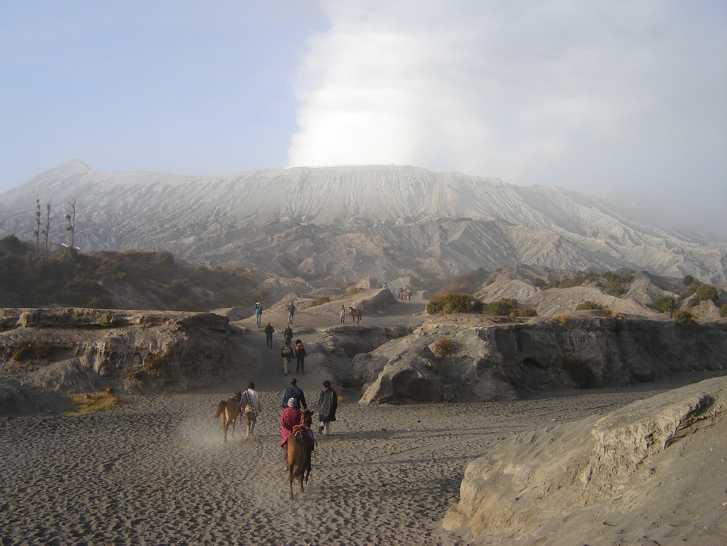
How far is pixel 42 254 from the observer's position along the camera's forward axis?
2041 inches

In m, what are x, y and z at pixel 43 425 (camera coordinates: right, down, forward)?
(-8.31, 3.96, 13.83)

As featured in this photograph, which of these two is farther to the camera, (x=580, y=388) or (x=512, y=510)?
(x=580, y=388)

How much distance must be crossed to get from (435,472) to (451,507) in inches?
101

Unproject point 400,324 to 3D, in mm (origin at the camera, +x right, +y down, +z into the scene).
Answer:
(2241, 3097, 32094)

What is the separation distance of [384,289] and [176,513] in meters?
35.9

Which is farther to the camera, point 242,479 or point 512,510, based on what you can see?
point 242,479

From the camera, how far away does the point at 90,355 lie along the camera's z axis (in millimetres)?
18578

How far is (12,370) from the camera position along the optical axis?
17484mm

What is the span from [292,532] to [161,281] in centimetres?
4821

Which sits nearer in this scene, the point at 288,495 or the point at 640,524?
the point at 640,524

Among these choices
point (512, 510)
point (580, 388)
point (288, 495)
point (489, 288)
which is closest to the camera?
point (512, 510)

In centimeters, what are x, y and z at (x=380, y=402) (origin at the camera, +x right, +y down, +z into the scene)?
(57, 443, 1820)

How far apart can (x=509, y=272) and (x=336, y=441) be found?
2314 inches

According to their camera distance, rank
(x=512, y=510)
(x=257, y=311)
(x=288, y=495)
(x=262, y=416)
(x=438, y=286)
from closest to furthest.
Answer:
(x=512, y=510) < (x=288, y=495) < (x=262, y=416) < (x=257, y=311) < (x=438, y=286)

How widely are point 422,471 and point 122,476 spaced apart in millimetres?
5649

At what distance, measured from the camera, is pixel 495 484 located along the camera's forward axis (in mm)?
7227

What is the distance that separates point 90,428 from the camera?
13734 mm

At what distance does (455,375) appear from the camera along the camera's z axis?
65.9 feet

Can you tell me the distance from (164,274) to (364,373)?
127ft

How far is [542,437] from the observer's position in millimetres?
7738

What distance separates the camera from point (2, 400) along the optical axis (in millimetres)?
14977

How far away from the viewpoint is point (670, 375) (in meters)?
28.2
